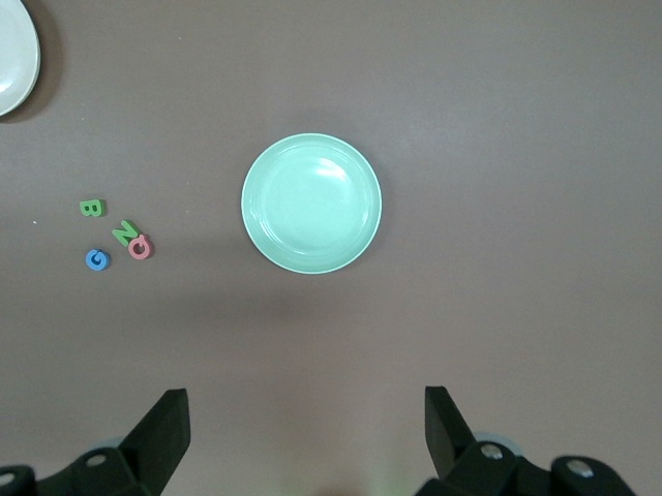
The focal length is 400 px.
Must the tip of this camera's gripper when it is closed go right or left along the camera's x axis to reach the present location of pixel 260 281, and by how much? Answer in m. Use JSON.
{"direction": "left", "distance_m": 0.101}

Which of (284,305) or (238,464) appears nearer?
(284,305)

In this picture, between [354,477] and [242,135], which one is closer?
[242,135]

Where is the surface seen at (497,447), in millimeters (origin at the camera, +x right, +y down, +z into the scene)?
(43, 52, 103)

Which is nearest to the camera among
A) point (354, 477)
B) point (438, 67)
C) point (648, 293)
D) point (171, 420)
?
point (171, 420)

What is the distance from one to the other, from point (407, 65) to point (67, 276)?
0.60m

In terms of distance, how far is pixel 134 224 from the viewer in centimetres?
60.3

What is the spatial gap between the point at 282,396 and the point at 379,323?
7.71 inches

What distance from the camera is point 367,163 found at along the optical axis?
549mm

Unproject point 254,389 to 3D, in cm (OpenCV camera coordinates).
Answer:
(-12.6, 22.4, 64.1)

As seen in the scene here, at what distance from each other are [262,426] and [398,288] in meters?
0.32

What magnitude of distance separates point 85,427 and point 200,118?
543 millimetres

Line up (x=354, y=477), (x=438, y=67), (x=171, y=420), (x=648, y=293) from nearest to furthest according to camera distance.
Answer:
(x=171, y=420)
(x=438, y=67)
(x=648, y=293)
(x=354, y=477)

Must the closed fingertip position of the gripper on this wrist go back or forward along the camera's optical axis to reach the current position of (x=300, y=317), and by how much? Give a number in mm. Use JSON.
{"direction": "forward", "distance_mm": 455}

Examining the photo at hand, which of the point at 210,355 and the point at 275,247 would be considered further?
the point at 210,355

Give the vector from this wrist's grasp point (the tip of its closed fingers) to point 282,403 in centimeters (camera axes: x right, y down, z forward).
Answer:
(-7.1, 18.9, 48.0)

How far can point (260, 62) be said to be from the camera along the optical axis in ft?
1.83

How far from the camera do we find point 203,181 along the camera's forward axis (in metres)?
0.59

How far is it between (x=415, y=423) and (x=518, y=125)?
0.48 metres

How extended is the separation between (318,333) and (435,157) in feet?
1.04

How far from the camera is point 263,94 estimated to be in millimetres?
566

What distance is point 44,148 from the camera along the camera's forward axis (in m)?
0.59

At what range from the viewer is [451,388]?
0.63 m

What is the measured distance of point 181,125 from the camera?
576mm

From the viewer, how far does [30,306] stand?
632 millimetres

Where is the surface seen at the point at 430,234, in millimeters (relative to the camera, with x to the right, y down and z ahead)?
(144, -23, 591)

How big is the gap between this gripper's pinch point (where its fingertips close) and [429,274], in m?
0.46
